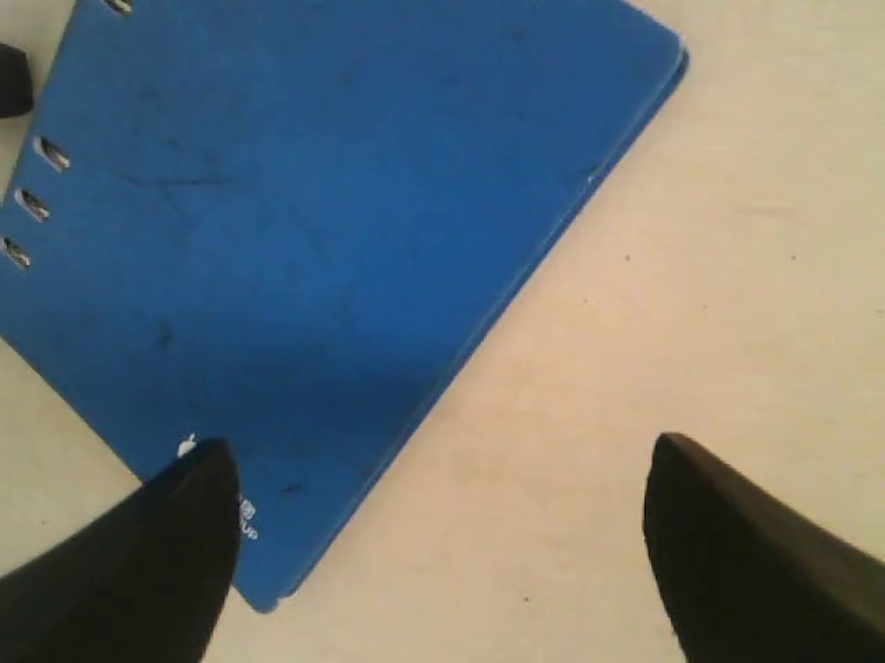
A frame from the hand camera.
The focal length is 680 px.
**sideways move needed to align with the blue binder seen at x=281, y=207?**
left: 41 mm

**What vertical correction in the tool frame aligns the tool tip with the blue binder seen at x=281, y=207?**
up: 32 mm

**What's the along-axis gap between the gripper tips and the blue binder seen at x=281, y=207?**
78 mm

